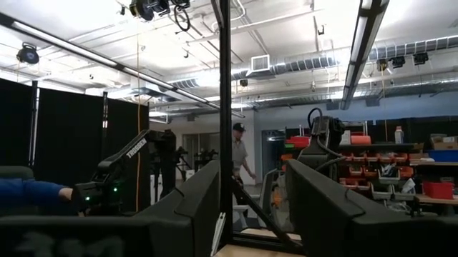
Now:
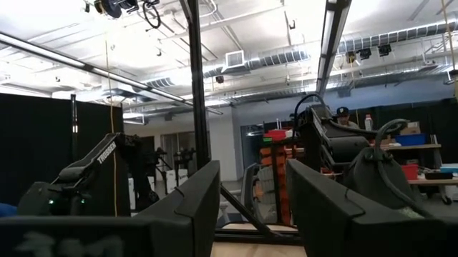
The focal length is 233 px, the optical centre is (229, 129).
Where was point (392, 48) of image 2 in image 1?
[429, 57]
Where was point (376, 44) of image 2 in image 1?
[411, 52]
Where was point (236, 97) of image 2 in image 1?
[259, 101]
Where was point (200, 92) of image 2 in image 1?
[228, 95]
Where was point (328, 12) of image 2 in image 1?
[361, 18]
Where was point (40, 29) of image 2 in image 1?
[80, 30]
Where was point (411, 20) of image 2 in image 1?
[453, 27]
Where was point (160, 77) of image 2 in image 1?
[186, 78]
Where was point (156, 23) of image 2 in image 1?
[185, 26]
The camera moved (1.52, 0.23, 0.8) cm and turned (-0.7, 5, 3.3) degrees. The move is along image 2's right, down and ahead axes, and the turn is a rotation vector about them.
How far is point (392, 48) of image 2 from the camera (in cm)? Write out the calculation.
Same point in image 1: (429, 57)
Lens distortion: small
With the camera's turn undone = (429, 57) rotated by (0.7, -5, -3.3) degrees = (393, 49)
Parallax in x = 393 - 392 = 1 px, too small to triangulate
Depth by eye ≈ 378.1 cm
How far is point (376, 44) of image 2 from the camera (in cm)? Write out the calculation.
Same point in image 1: (411, 52)
Lens distortion: small
With the camera's turn undone = (411, 52) rotated by (0.7, -5, -3.3) degrees = (377, 44)
Parallax in x = 377 - 376 = 1 px, too small to triangulate
Depth by eye ≈ 341.6 cm
